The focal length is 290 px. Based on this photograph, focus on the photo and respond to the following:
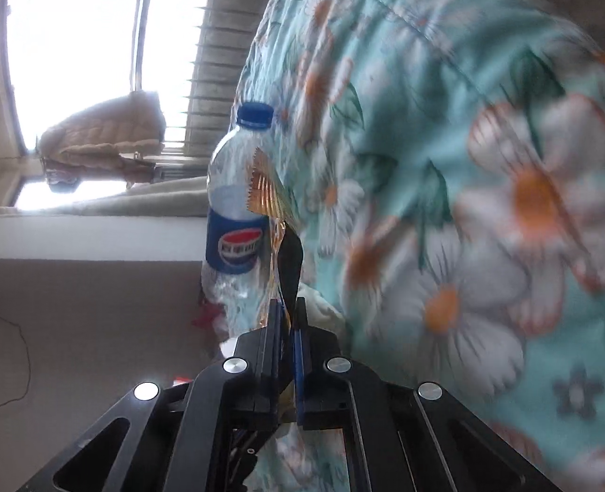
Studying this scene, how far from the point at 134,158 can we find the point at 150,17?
3.544ft

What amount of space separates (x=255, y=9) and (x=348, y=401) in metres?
2.317

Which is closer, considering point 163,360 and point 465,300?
point 465,300

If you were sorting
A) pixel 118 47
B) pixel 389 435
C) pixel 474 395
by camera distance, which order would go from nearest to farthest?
pixel 389 435, pixel 474 395, pixel 118 47

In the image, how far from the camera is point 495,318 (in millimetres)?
99

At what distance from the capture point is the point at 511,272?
3.63 inches

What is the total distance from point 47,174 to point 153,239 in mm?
1310

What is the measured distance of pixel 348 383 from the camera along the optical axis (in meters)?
0.074

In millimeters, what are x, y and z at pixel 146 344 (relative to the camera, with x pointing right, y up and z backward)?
(-890, -577, -1421)

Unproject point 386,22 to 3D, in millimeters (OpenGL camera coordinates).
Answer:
(53, 134, -130)

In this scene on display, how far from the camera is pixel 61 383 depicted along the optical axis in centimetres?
114.5

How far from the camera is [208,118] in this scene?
224.1 centimetres

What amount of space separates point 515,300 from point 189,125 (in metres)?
2.624

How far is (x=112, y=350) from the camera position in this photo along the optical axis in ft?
4.324

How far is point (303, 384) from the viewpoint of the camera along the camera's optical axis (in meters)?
0.078

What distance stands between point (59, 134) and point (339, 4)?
7.286ft

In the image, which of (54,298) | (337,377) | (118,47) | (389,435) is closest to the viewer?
(389,435)

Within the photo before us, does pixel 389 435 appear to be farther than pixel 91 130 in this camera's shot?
No

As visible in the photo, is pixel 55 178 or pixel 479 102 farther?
pixel 55 178

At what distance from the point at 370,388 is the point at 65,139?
229.1 cm

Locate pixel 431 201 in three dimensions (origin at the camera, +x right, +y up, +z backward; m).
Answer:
(0.063, 0.021, -0.130)

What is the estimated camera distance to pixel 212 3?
1428 mm

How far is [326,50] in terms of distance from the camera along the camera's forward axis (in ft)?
0.623
